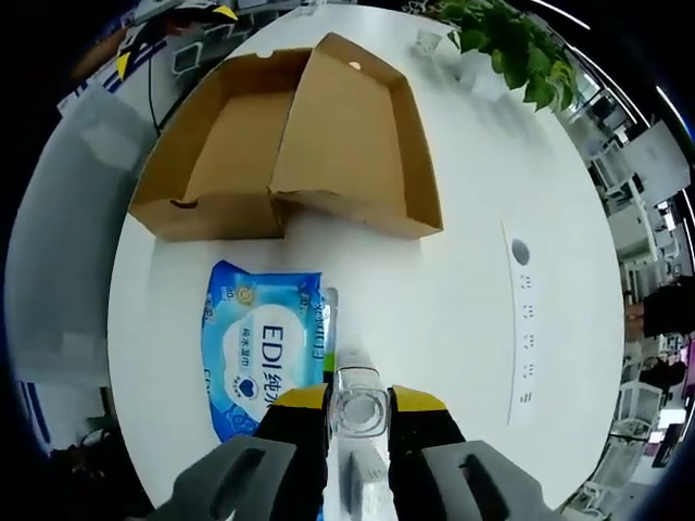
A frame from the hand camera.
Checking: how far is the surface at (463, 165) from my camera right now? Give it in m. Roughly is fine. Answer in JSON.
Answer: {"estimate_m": 0.29}
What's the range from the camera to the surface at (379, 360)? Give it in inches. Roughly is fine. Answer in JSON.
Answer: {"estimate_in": 9}
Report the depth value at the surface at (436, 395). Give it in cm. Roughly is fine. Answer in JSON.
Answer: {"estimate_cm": 22}
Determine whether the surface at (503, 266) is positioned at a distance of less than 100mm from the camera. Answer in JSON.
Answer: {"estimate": false}
